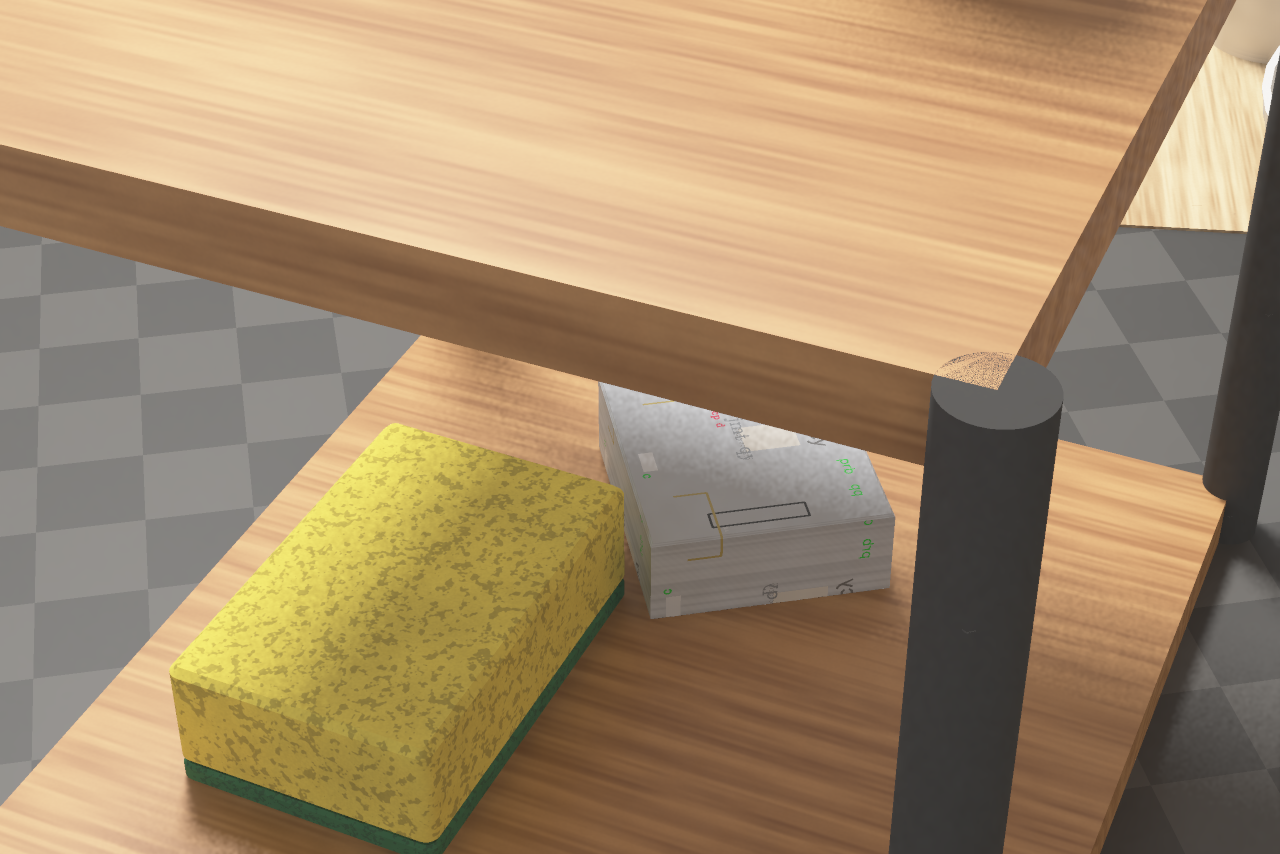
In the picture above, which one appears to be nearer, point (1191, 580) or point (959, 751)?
point (959, 751)

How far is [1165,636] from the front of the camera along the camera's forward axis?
25.81 inches

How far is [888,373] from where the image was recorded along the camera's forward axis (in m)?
0.334

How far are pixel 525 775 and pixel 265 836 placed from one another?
6.8 cm

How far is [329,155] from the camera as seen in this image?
378 mm

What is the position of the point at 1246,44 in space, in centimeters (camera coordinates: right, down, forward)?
(24.1, -15.2, 94.5)

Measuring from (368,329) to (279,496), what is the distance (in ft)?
0.368

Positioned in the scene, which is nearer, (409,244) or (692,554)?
(409,244)

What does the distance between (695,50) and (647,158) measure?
1.45 inches

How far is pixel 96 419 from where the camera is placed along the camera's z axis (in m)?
0.762

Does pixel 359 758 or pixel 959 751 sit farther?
pixel 359 758

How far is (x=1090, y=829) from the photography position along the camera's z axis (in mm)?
598

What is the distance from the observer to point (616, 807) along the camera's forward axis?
0.604 m

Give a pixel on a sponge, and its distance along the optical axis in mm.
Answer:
(402, 639), 598 mm

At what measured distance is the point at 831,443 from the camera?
0.680m

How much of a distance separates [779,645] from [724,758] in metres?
0.046

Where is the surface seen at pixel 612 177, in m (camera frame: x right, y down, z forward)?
(-0.004, -0.039, 0.373)

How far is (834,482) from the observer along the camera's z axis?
2.184 feet
